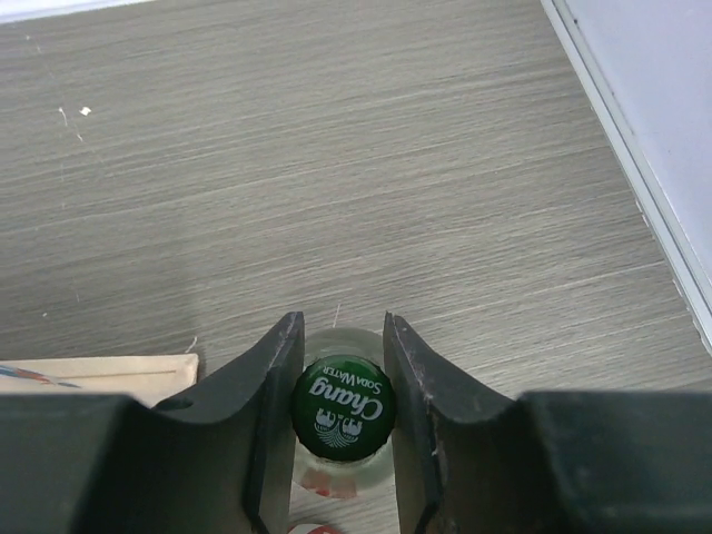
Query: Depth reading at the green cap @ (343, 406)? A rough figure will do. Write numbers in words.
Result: ten centimetres
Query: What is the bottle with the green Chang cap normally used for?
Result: It is normally used to hold soda water for drinking.
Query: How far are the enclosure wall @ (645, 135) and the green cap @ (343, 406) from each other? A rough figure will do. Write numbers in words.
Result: thirty-eight centimetres
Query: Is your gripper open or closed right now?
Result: Closed around the bottle.
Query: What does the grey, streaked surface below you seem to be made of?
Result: It seems to be made of wood or a wood-look laminate.
